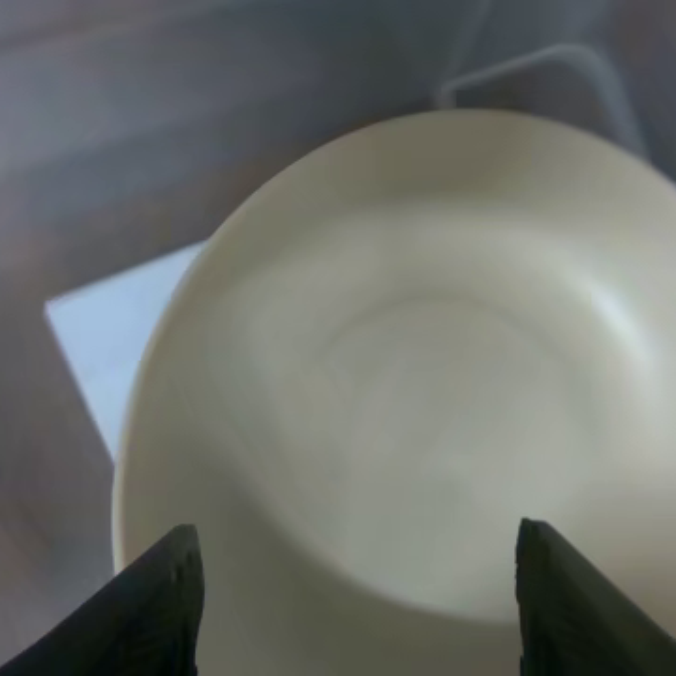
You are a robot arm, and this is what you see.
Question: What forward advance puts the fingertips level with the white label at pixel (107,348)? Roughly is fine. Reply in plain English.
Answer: I'd say 12 cm.

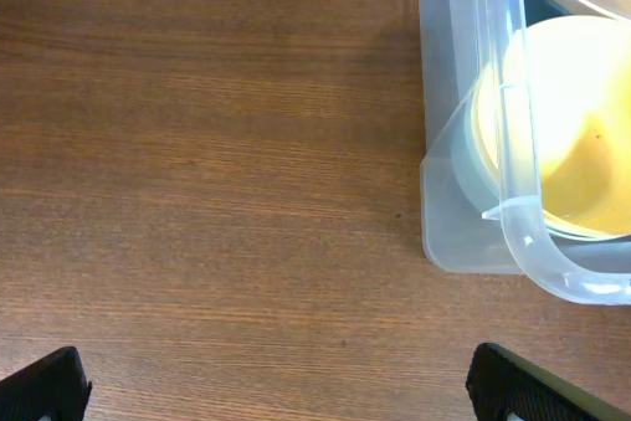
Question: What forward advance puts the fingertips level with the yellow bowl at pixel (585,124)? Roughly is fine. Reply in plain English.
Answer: I'd say 18 cm.

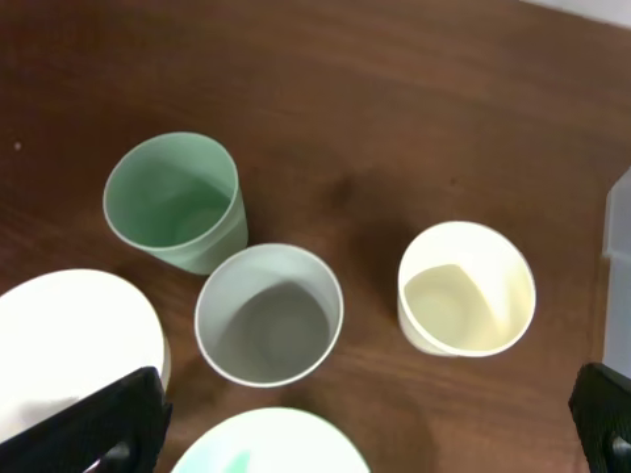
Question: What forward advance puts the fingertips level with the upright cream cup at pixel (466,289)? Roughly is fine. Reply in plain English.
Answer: I'd say 20 cm.

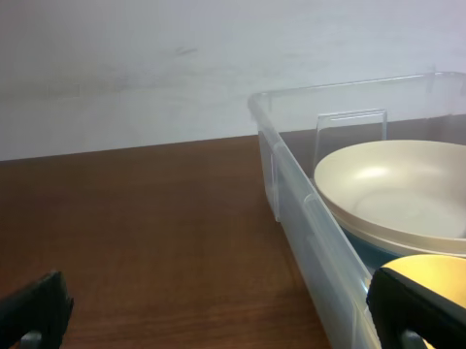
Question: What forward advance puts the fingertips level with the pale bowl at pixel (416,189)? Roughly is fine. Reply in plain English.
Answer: I'd say 26 cm.

